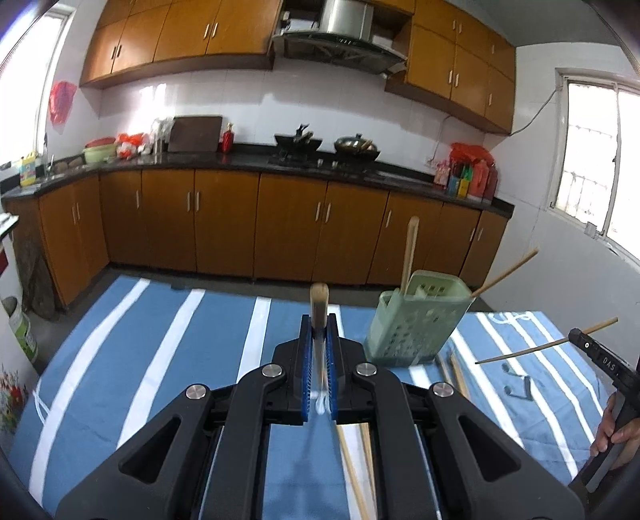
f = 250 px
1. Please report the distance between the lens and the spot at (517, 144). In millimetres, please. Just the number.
1397
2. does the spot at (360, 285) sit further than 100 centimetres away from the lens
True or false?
true
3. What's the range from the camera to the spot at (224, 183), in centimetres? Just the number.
122.9
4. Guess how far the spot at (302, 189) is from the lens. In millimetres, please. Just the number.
1312
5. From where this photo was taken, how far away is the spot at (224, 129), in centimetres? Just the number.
156.3
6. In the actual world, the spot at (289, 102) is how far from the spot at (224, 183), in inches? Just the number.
33.6
